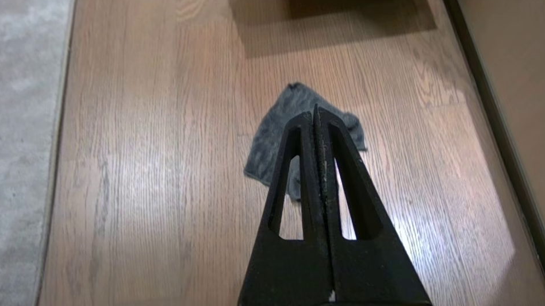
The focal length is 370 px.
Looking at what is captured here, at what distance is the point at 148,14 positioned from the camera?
891mm

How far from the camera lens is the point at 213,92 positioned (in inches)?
31.44

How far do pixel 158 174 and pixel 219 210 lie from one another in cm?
15.0

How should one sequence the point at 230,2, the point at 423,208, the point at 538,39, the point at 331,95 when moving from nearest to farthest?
1. the point at 538,39
2. the point at 423,208
3. the point at 331,95
4. the point at 230,2

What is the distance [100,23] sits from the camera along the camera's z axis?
0.895 metres

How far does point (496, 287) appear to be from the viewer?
61.8cm

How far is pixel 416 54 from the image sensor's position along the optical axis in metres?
0.778

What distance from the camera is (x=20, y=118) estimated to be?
823mm

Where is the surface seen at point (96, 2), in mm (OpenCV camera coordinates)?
(-449, -383, 920)

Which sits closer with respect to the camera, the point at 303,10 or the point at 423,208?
the point at 423,208

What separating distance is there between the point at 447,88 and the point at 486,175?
193 mm

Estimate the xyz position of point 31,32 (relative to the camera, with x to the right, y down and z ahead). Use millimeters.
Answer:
(-598, -299, 901)

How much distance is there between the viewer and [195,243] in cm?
69.8

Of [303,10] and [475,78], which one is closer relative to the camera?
[475,78]

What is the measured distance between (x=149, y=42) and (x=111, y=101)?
16.7 cm

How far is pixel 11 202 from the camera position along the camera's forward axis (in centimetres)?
75.8

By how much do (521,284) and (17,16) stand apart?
49.26 inches
